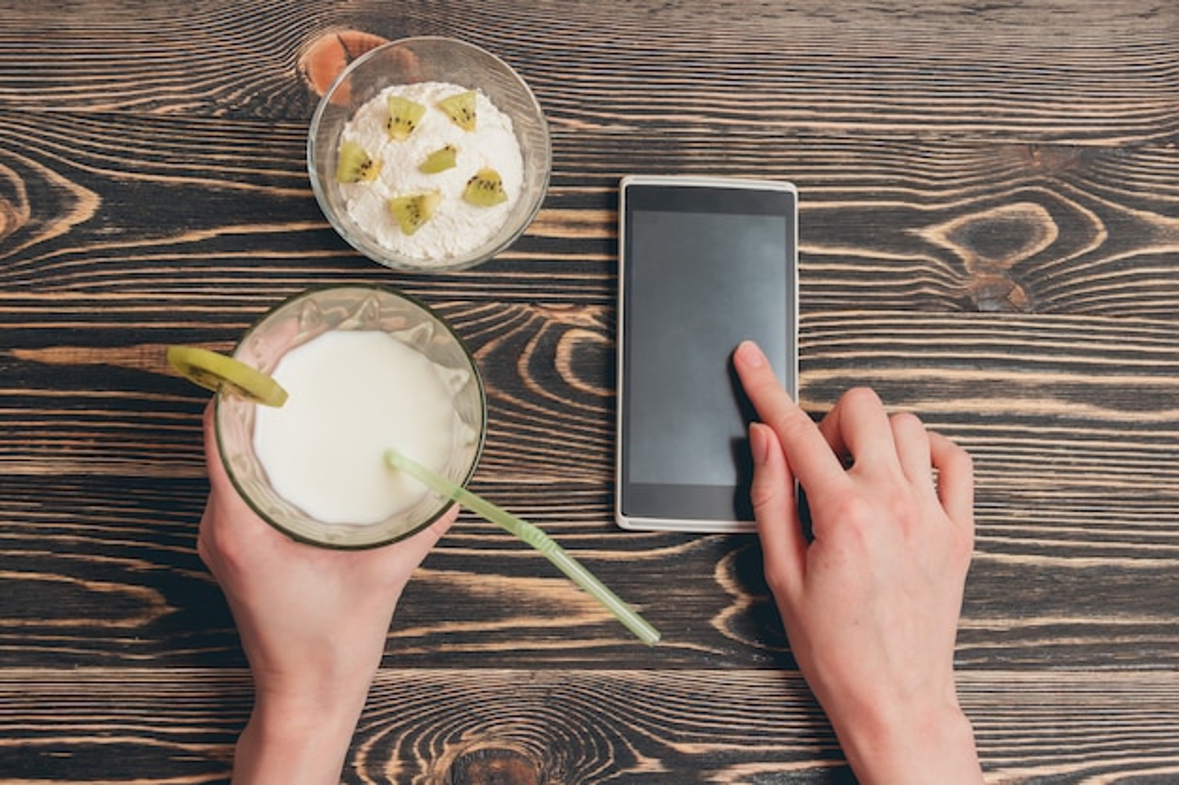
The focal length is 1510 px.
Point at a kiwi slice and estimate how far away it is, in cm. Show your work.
Position in the image: (225, 375)
Endpoints: (168, 352), (285, 398)
Span in the image = √((285 - 168)² + (398 - 352)²) = 126 px
True span ≈ 3.9 cm
Depth = focal length × true span / span in the image = 1510 × 3.9 / 126 = 46.7 cm
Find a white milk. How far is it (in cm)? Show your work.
Position in the image: (355, 426)
Endpoints: (283, 496), (424, 356)
Span in the image = √((424 - 283)² + (496 - 356)²) = 199 px
True span ≈ 6.8 cm
Depth = focal length × true span / span in the image = 1510 × 6.8 / 199 = 51.6 cm
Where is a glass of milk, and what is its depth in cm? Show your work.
Position in the image: (353, 416)
Endpoints: (275, 526), (428, 307)
Span in the image = √((428 - 275)² + (526 - 307)²) = 267 px
True span ≈ 9.1 cm
Depth = focal length × true span / span in the image = 1510 × 9.1 / 267 = 51.5 cm
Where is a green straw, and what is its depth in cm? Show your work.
Position in the image: (532, 541)
Endpoints: (387, 450), (658, 633)
Span in the image = √((658 - 387)² + (633 - 450)²) = 327 px
True span ≈ 10.8 cm
Depth = focal length × true span / span in the image = 1510 × 10.8 / 327 = 49.9 cm
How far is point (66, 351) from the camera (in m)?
0.587
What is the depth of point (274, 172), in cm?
59.5
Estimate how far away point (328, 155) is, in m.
0.574
